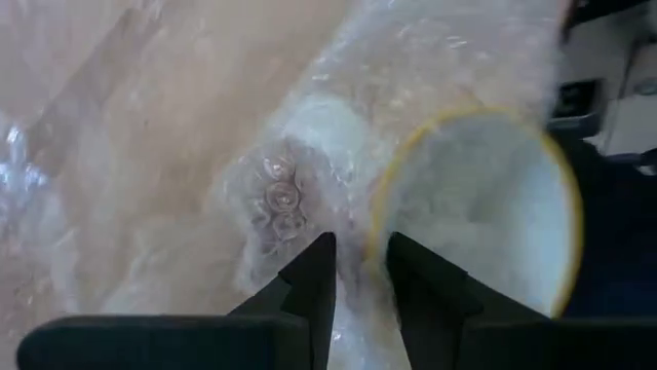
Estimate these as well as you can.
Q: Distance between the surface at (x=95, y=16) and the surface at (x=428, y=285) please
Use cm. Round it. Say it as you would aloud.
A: Eighteen centimetres.
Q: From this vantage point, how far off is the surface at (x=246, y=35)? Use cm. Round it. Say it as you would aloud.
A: Eighteen centimetres.
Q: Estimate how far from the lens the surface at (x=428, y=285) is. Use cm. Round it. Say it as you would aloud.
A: Seven centimetres.
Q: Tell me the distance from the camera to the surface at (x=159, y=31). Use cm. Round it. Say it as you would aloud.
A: Sixteen centimetres.
